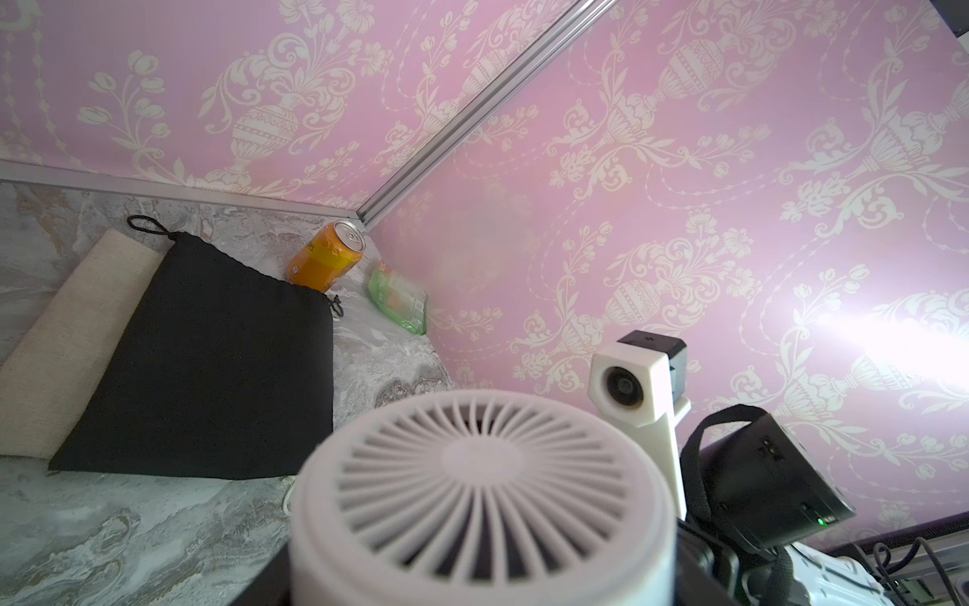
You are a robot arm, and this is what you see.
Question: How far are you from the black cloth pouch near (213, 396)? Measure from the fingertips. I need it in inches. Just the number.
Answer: 14.2

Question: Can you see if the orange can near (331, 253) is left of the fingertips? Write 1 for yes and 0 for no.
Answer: 1

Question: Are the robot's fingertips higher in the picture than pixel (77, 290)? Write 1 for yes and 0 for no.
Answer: 0

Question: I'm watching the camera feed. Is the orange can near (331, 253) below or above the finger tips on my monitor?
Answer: above

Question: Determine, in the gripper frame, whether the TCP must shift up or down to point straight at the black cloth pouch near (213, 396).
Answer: down

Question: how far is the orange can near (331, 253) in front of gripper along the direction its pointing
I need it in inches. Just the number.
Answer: 15.2

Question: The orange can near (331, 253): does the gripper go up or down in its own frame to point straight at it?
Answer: down

